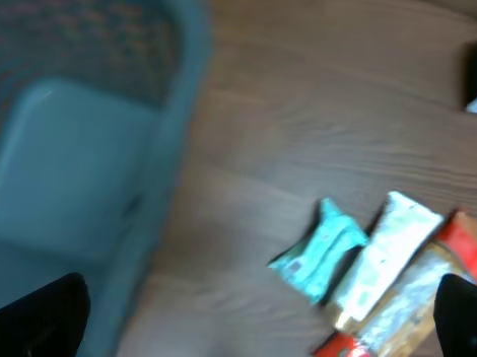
### Report the distance the teal packet at (303, 266) lies ahead of the fingertips along the gripper's heading. Give it in millimeters. Format: JSON
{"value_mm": 273}

### so is the teal packet at (303, 266) left of the tool tip or what
Format: JSON
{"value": false}

